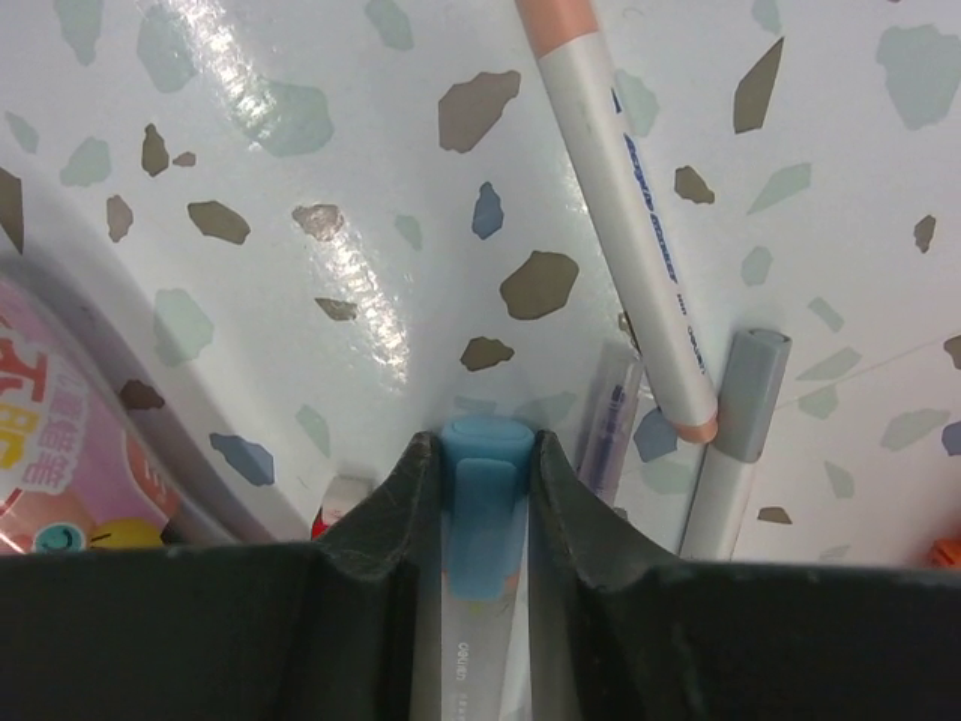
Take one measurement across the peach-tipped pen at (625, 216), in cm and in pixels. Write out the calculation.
Actual span ≈ 1.3 cm
Opposite edges: (595, 227), (651, 207)
Apparent span = √((651 − 595)² + (227 − 207)²) = 59 px
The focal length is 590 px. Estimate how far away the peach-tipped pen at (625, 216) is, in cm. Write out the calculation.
Distance = focal length × actual span ÷ apparent span = 590 × 1.3 ÷ 59 = 13.0 cm
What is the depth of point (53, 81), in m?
0.123
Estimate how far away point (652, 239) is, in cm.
12.9
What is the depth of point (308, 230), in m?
0.133
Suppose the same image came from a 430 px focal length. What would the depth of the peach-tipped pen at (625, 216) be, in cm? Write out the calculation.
Distance = focal length × actual span ÷ apparent span = 430 × 1.3 ÷ 59 = 9.5 cm
